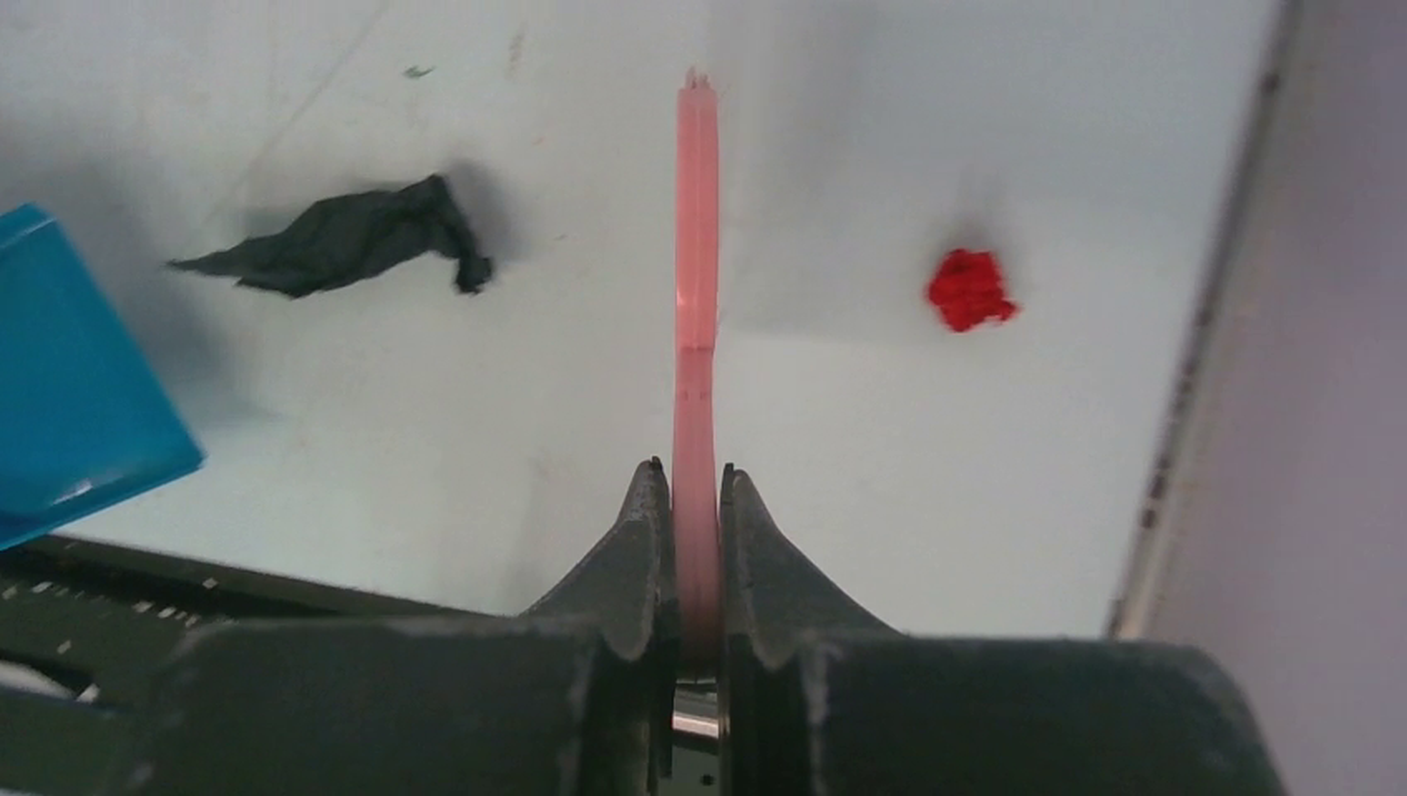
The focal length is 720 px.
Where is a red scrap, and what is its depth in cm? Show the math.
Position in the image: (964, 289)
Endpoints: (951, 253), (981, 322)
Size in the image = √((981 − 951)² + (322 − 253)²) = 75 px
Physical size ≈ 3.2 cm
Depth = focal length × physical size ÷ size in the image = 720 × 3.2 ÷ 75 = 30.7 cm
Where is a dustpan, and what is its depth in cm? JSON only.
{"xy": [95, 438], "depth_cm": 35.2}
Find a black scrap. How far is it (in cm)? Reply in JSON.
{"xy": [369, 231], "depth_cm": 31.6}
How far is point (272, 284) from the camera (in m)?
0.325
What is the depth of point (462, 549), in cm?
35.3
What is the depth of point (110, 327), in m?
0.343
